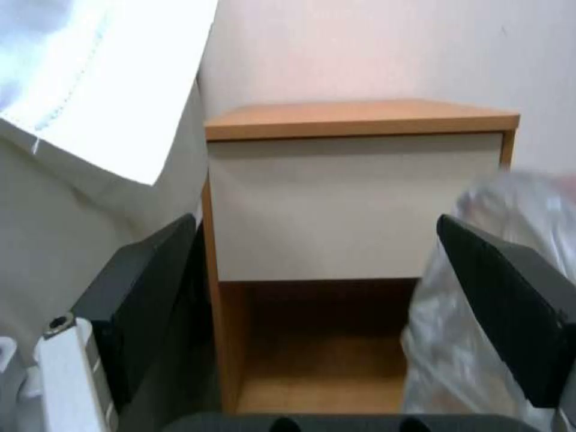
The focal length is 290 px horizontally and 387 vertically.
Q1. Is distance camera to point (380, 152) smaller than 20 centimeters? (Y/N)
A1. N

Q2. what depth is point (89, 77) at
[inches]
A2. It's roughly 4.0 inches from the lens.

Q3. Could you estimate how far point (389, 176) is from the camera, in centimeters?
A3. That's 36.3 centimeters.

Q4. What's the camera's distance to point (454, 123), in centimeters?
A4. Estimated at 32.6 centimeters.

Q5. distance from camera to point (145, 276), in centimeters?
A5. The depth is 8.7 centimeters.

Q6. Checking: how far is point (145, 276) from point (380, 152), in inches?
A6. About 12.5 inches apart.

